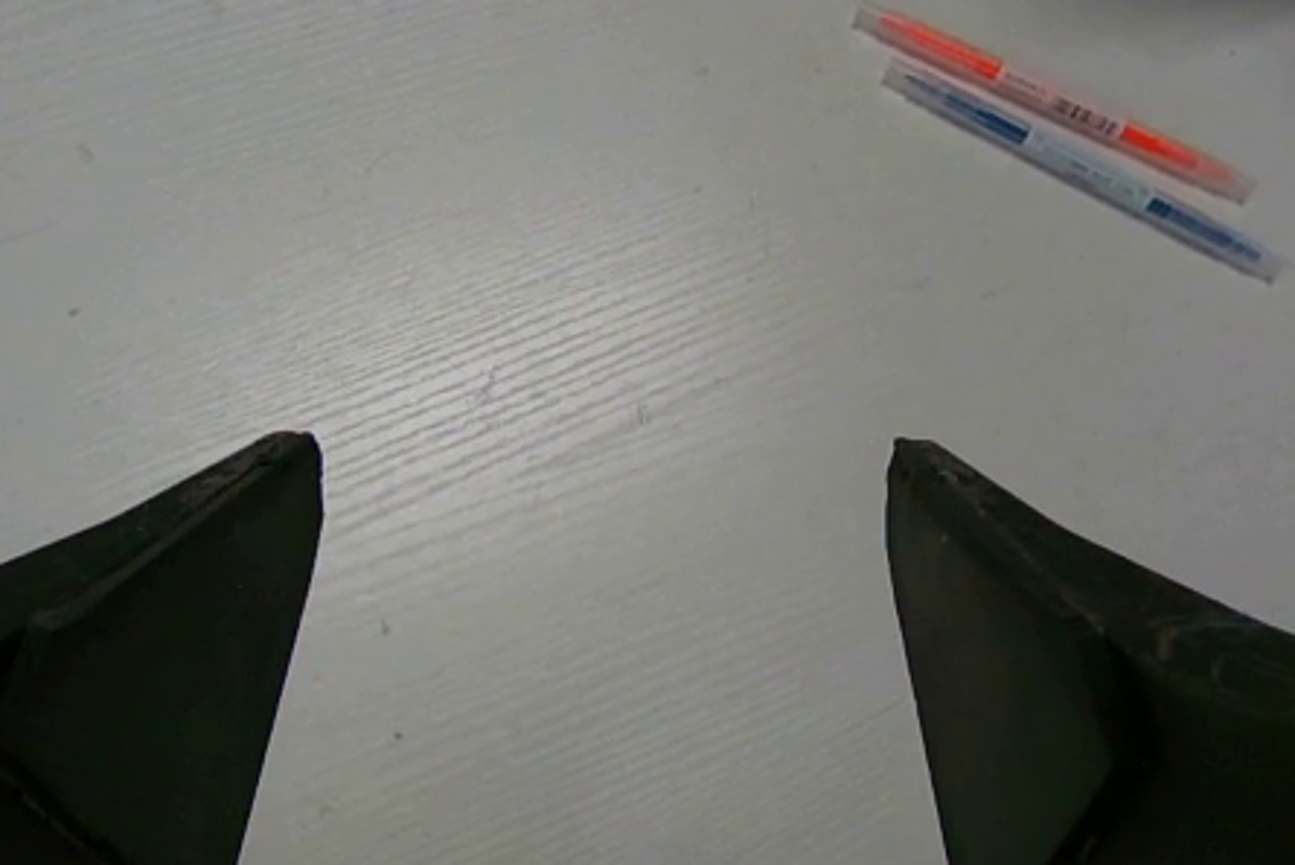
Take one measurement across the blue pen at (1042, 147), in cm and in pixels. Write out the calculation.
Actual size: about 15.3 cm
Opposite edges: (889, 68), (1276, 269)
Size in pixels = sqrt((1276 - 889)^2 + (269 - 68)^2) = 436 px
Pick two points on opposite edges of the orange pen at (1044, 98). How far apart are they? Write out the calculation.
Actual size: about 15.2 cm
Opposite edges: (861, 14), (1250, 192)
Size in pixels = sqrt((1250 - 861)^2 + (192 - 14)^2) = 428 px
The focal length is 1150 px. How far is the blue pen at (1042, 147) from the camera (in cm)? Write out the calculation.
Distance from the camera = focal length * actual size / size in pixels = 1150 * 15.3 / 436 = 40.4 cm
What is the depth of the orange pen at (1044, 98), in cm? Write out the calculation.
Distance from the camera = focal length * actual size / size in pixels = 1150 * 15.2 / 428 = 40.8 cm
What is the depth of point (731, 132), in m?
0.386
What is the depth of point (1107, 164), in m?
0.396
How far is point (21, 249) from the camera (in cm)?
34.3
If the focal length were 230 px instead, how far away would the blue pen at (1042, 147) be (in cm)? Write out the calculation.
Distance from the camera = focal length * actual size / size in pixels = 230 * 15.3 / 436 = 8.1 cm
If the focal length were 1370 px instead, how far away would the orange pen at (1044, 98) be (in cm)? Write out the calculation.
Distance from the camera = focal length * actual size / size in pixels = 1370 * 15.2 / 428 = 48.7 cm
